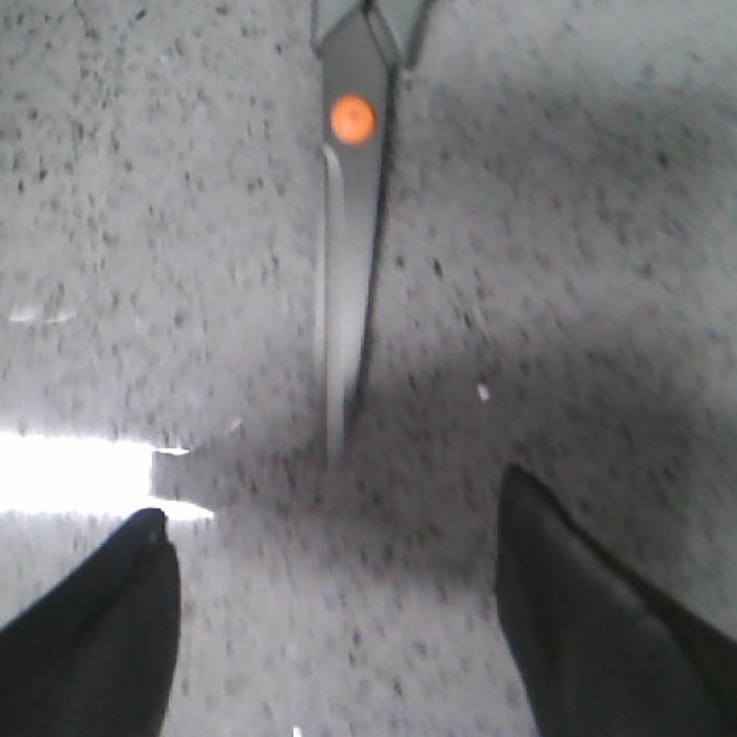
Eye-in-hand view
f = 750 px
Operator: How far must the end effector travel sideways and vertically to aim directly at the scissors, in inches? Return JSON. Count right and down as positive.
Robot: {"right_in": 0.2, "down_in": -3.0}
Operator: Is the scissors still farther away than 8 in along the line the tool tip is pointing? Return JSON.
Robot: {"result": false}
